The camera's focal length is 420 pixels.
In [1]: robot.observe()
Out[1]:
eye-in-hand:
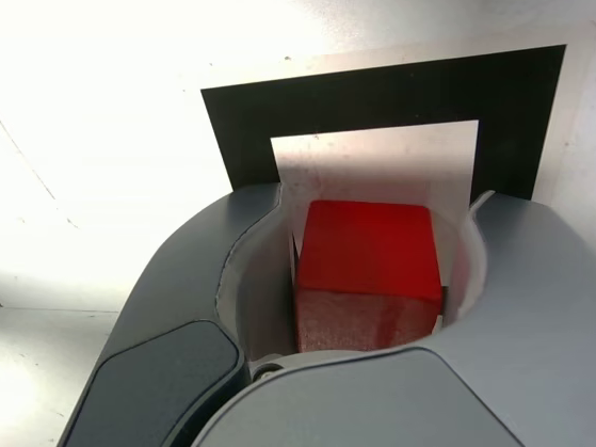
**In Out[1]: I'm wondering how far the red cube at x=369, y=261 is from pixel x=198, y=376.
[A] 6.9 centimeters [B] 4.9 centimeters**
[A] 6.9 centimeters

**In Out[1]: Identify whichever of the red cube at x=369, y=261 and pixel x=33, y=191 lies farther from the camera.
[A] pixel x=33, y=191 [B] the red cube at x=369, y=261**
[A] pixel x=33, y=191

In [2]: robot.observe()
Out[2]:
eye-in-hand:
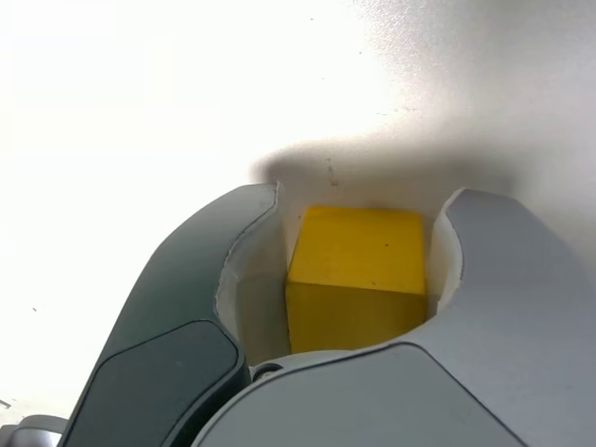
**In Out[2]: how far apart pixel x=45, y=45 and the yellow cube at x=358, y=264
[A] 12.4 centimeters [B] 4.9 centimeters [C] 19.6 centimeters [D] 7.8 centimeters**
[A] 12.4 centimeters

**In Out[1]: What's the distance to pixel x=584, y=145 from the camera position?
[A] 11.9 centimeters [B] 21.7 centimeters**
[A] 11.9 centimeters

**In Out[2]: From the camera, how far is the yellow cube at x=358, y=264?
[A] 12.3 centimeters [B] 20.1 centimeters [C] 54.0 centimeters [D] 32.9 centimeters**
[A] 12.3 centimeters

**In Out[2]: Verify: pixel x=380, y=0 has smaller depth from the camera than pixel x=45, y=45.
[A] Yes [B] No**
[A] Yes

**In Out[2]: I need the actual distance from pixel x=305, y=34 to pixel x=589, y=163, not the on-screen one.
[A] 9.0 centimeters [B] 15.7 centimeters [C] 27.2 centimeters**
[A] 9.0 centimeters

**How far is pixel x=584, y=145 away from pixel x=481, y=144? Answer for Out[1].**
2.7 centimeters

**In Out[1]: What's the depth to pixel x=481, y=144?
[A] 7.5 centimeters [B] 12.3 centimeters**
[B] 12.3 centimeters

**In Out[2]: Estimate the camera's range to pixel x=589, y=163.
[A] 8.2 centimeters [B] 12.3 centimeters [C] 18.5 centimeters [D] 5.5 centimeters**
[B] 12.3 centimeters

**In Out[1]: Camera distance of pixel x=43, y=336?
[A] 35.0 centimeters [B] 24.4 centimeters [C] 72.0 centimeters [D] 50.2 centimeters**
[B] 24.4 centimeters

